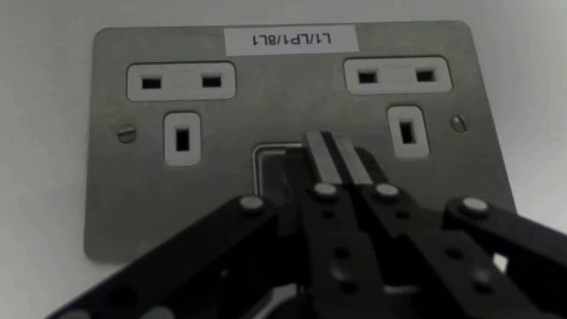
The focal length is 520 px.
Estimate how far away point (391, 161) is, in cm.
18.3
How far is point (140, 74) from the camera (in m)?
0.19
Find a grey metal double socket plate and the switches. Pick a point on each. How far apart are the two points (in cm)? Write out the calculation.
Grey metal double socket plate: at (293, 93), depth ≈ 19.1 cm
Switches: at (271, 173), depth ≈ 18.0 cm
Offset in the image plane ≈ 3.0 cm
Depth offset = 19.1 − 18.0 = 1.1 cm
Total distance = √(offset in the image plane² + depth offset²) = √(3.0² + 1.1²) = 3.2 cm
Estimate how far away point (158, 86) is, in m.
0.19
